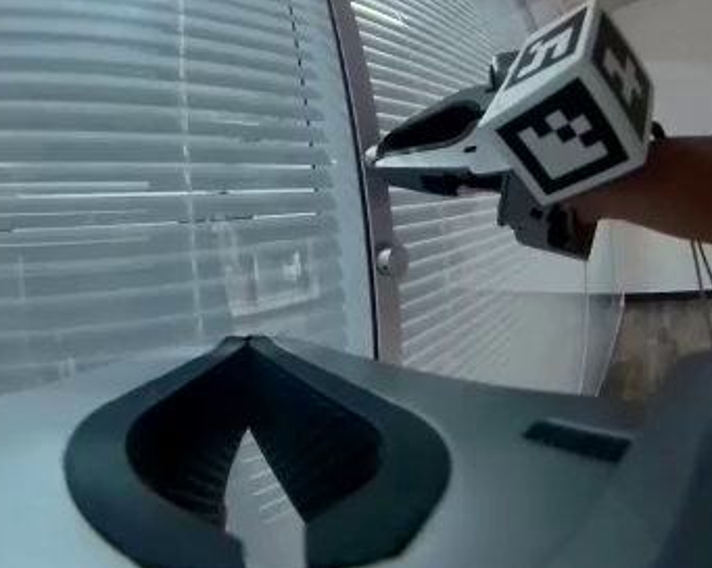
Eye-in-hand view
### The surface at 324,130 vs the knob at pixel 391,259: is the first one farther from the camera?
No.

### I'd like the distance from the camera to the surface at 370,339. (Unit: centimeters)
30.8 cm.

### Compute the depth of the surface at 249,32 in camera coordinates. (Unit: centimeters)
20.0 cm.

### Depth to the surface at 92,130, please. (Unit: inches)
5.3 in.

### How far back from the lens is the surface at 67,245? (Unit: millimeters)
137 mm.

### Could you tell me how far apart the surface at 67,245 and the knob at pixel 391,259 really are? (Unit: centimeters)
25.8 cm.

